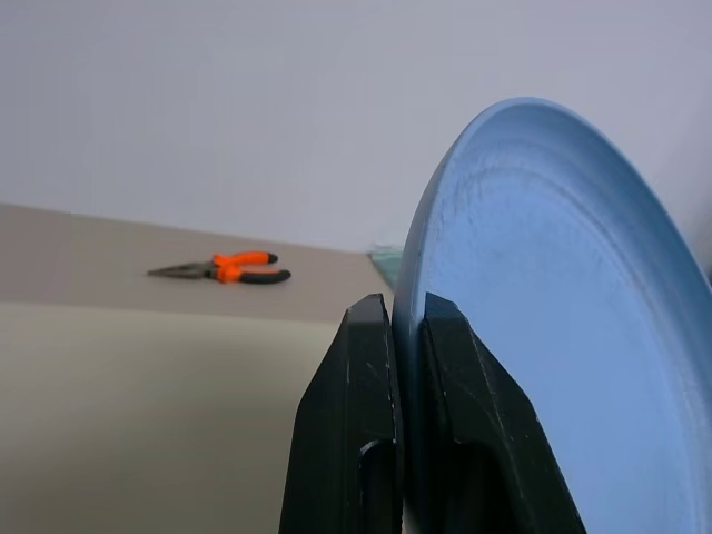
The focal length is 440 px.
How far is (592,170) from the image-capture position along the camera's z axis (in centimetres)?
18.5

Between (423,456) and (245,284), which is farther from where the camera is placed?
(245,284)

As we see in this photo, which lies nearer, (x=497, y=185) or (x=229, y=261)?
(x=497, y=185)

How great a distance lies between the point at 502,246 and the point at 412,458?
9.6 centimetres

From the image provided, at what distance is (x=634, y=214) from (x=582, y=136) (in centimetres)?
5.1

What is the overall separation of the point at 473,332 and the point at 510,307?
75mm

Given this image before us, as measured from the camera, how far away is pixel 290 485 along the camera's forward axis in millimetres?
56

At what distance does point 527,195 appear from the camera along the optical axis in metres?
0.165

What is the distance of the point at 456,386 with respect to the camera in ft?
0.216

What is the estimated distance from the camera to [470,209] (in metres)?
0.140

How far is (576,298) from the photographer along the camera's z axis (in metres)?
0.174

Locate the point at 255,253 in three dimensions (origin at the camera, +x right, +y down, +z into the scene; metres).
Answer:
(-0.125, -0.020, 0.548)

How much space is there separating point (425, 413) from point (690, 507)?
0.179 m

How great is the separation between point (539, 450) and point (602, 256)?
16.0 centimetres

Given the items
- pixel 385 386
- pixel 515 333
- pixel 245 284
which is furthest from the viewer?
pixel 245 284

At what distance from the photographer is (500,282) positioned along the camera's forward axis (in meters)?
0.144

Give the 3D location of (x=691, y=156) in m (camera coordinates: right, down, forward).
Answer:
(0.654, -0.220, 0.846)

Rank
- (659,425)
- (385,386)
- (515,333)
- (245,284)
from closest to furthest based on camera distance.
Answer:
(385,386) → (515,333) → (659,425) → (245,284)

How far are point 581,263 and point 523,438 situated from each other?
142 millimetres

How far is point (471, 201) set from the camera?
5.53 inches

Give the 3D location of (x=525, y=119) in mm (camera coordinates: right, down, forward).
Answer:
(61, -54, 158)

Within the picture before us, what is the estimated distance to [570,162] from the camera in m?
0.178

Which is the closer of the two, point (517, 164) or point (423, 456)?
point (423, 456)
